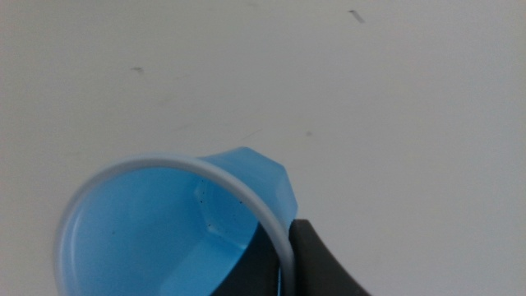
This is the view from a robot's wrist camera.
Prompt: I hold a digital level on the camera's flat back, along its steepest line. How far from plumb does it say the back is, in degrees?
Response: About 80 deg

